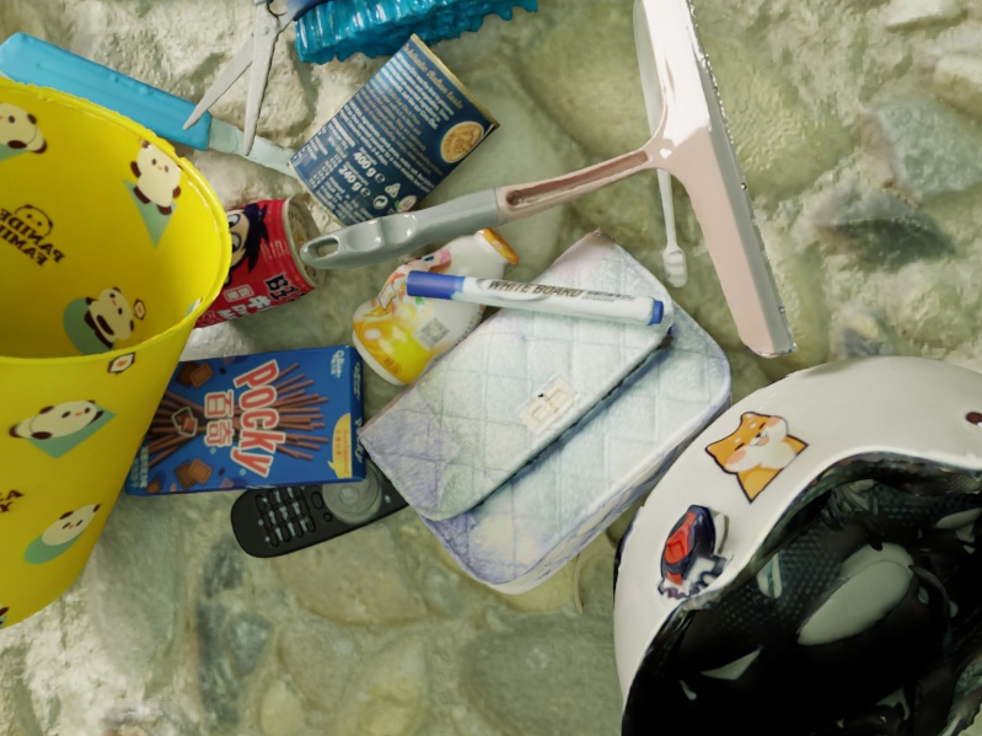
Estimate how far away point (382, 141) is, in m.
0.645
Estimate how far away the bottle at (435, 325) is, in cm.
68.7
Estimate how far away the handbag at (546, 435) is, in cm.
64.4
